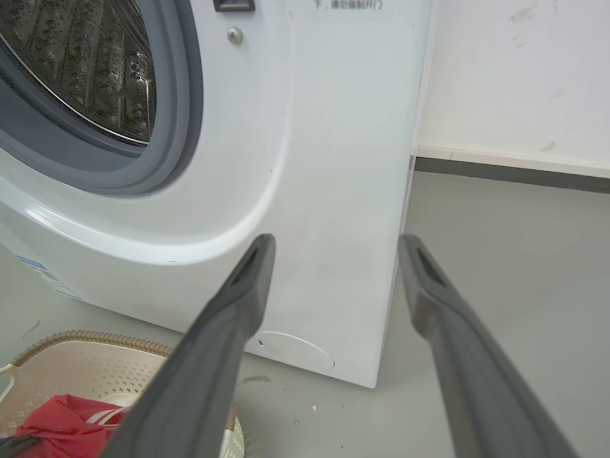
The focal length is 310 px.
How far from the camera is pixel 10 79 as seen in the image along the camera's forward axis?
35.4 centimetres

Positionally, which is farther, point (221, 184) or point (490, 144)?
point (490, 144)

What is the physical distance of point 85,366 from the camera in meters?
0.44

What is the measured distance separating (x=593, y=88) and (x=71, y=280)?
40.30 inches

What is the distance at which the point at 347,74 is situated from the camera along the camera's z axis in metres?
0.15

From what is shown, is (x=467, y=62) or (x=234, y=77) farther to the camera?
(x=467, y=62)

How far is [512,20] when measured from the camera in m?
0.55

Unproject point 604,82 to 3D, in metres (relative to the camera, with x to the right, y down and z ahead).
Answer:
(0.592, -0.291, 0.544)

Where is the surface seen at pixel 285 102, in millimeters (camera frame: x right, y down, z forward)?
(-11, -71, 174)

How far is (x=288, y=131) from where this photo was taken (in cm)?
18.2

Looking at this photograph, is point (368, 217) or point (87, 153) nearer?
point (368, 217)

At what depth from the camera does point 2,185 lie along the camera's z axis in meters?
0.39

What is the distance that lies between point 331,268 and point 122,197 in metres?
0.23

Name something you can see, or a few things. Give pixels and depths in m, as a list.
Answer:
- grey seal [180, 95]: 0.211 m
- white wall [562, 76]: 0.569 m
- dark baseboard [562, 178]: 0.689 m
- steel drum [86, 63]: 0.529 m

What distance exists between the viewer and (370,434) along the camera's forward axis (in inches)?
16.34

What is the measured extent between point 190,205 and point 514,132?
2.394 feet

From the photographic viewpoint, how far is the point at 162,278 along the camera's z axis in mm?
383
